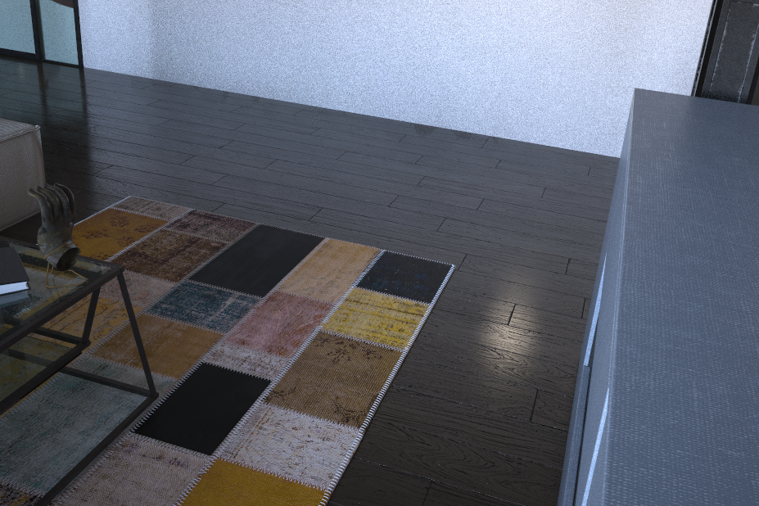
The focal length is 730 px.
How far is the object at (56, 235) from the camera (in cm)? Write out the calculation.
Edge pixels: (48, 184), (64, 271)
Real size: about 19.1 cm
Apparent size = sqrt((64 - 48)^2 + (271 - 184)^2) = 88 px
Distance = focal length * real size / apparent size = 730 * 19.1 / 88 = 158.4 cm
